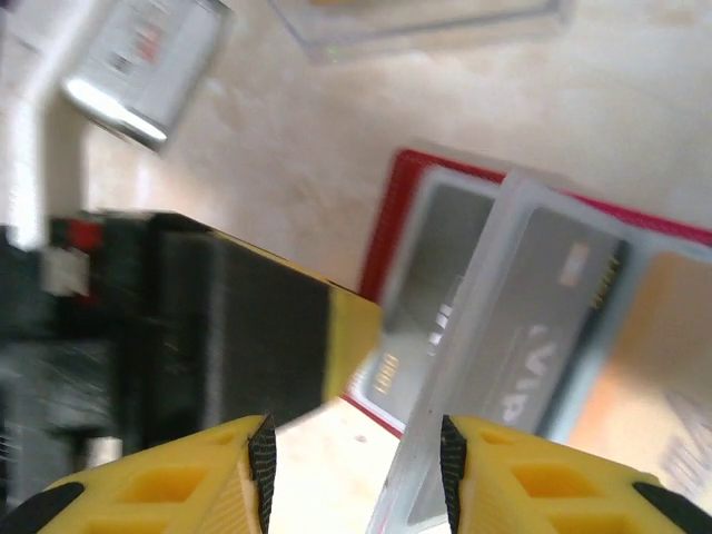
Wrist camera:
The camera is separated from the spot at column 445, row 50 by 16.1 centimetres.
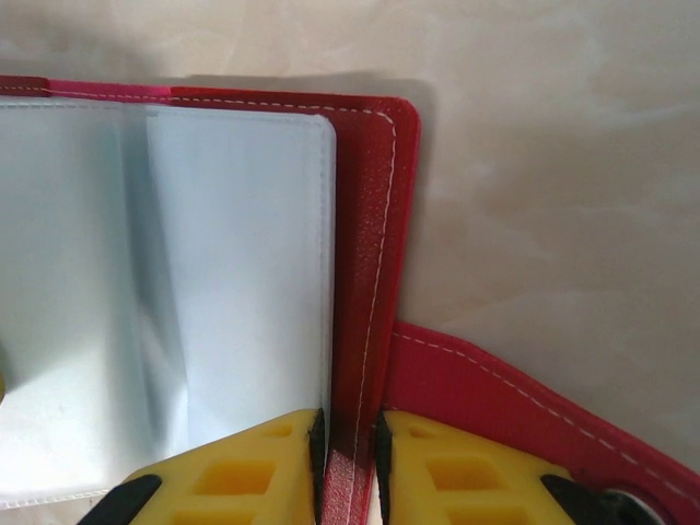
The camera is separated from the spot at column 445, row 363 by 8.1 centimetres.
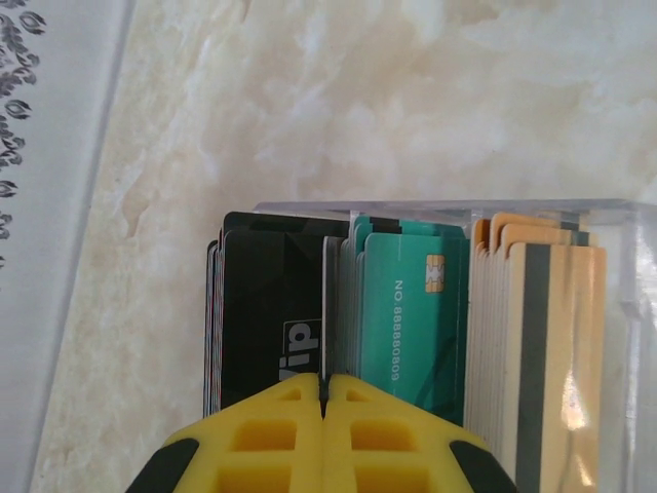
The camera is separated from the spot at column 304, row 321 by 11.3 centimetres.
